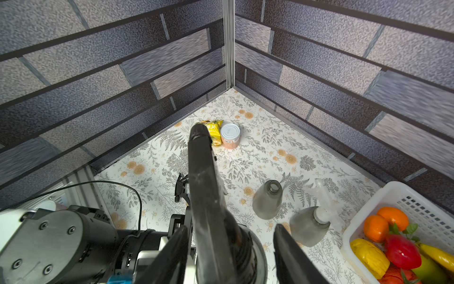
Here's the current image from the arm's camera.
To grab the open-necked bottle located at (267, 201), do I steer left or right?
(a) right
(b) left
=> a
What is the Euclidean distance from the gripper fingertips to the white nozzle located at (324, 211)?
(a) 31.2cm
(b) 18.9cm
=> a
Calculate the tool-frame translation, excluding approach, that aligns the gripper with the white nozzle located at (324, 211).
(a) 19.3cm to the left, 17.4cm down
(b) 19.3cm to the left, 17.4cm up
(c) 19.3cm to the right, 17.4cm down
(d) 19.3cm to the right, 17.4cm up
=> c
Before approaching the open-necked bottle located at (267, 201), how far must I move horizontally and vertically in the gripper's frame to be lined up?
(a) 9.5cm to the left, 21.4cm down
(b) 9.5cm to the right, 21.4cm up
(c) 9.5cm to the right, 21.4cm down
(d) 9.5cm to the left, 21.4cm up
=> c
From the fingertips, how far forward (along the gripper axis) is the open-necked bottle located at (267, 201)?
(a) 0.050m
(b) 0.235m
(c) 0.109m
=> b
